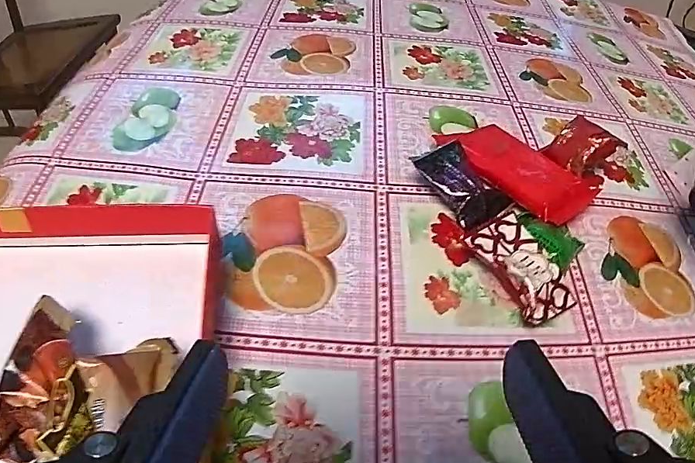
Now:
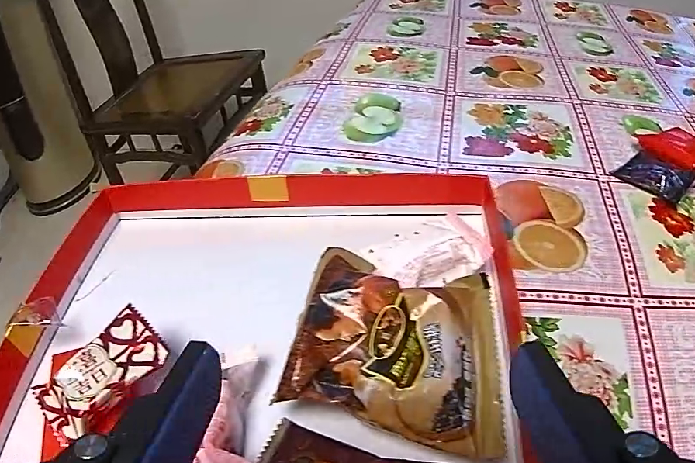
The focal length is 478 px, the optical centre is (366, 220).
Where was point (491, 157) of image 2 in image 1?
[257, 164]
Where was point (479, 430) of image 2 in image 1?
out of view
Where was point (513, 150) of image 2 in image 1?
[285, 155]
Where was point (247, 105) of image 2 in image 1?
hidden
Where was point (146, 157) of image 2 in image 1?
[0, 132]
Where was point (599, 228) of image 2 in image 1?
[359, 256]
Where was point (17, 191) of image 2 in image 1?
out of view
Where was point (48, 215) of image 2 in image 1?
out of view
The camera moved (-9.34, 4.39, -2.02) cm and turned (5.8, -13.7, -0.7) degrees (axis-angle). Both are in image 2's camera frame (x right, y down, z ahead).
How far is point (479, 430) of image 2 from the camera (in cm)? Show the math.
In image 1: out of view, so can't triangulate
Depth ≈ 16.6 cm
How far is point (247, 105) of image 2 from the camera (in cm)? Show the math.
In image 1: hidden, so can't triangulate
Depth ≈ 136.1 cm
